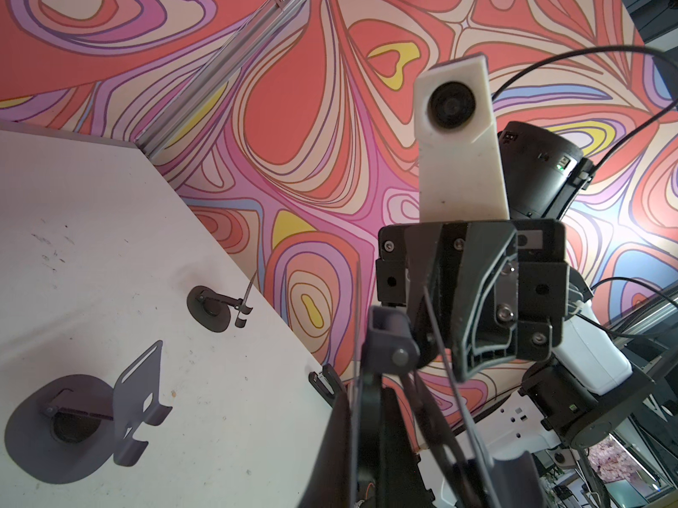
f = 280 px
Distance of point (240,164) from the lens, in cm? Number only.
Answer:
66.7
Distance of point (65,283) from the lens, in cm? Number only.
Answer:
33.4
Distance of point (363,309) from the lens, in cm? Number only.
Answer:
71.4
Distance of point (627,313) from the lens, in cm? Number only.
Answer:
66.0
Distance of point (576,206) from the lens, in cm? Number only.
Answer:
62.1
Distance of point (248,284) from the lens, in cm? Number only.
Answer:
64.1
